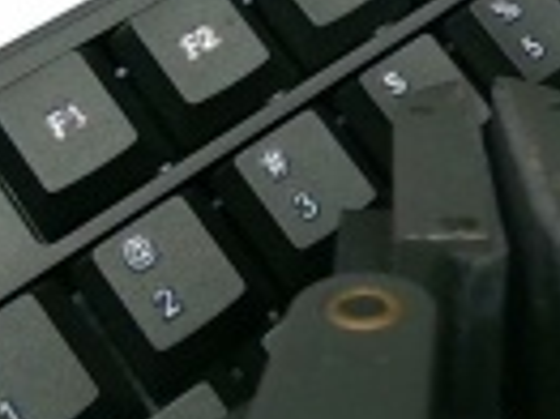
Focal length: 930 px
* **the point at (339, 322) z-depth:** 68 millimetres
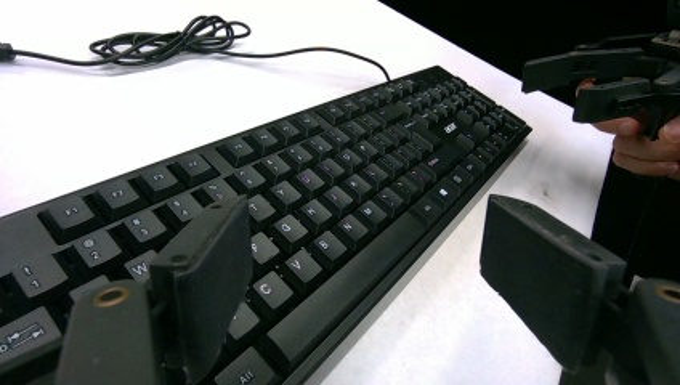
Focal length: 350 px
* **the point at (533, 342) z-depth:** 194 millimetres
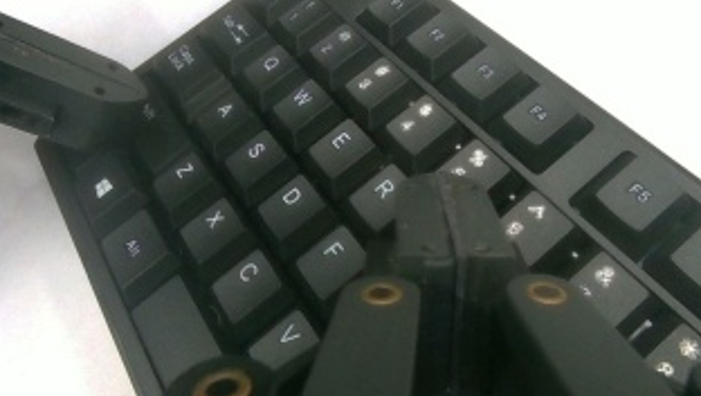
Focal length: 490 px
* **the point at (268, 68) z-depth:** 145 millimetres
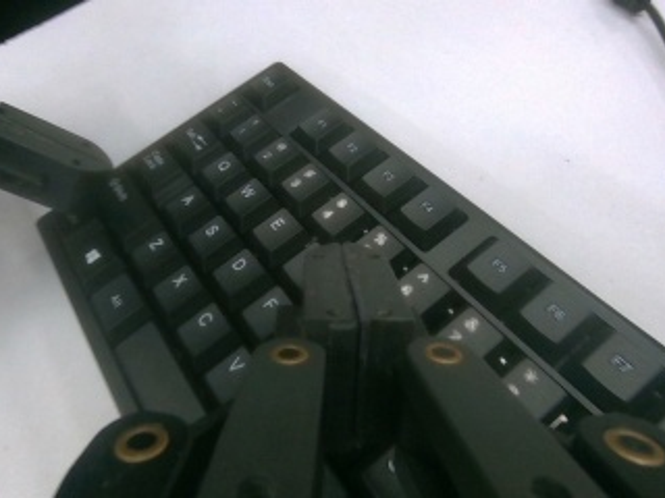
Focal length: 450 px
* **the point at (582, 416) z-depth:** 113 millimetres
